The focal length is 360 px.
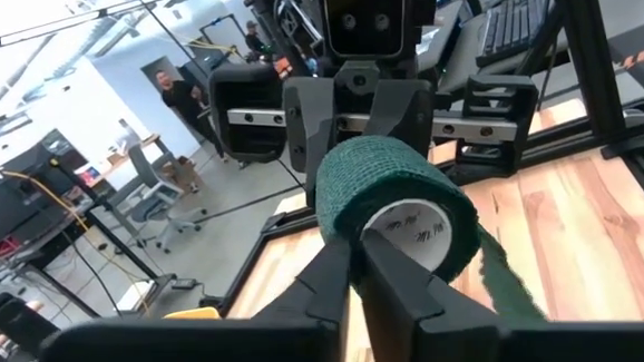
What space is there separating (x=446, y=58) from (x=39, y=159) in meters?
2.493

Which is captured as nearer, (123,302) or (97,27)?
(123,302)

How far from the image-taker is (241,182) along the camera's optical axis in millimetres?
4245

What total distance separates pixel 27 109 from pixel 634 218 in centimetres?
486.1

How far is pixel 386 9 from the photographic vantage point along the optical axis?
196mm

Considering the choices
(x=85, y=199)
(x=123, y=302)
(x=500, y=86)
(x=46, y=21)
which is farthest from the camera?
(x=46, y=21)

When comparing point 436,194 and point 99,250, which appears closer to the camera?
point 436,194

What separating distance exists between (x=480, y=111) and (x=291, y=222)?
73.4 centimetres

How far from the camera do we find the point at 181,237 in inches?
149.86

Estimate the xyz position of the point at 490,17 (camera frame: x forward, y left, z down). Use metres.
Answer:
(1.107, -0.521, -0.505)

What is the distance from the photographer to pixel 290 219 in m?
0.913

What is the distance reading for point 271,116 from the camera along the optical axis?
0.222 metres

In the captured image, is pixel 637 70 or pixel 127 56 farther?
pixel 127 56

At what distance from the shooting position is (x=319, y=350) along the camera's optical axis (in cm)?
3.4

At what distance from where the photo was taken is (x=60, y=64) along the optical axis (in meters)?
4.043

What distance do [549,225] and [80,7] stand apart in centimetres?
463.7

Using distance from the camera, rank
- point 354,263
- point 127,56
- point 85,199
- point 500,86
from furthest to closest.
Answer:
point 127,56, point 85,199, point 500,86, point 354,263

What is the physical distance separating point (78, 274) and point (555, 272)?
128.38 inches

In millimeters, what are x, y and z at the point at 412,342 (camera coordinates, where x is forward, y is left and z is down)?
(64, -16, 29)

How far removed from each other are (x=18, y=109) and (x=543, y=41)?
4.724m

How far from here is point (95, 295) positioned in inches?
112.00

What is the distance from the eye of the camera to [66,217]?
237.6 centimetres

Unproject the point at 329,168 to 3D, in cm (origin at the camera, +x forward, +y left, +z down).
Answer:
(13.6, -0.3, -0.5)
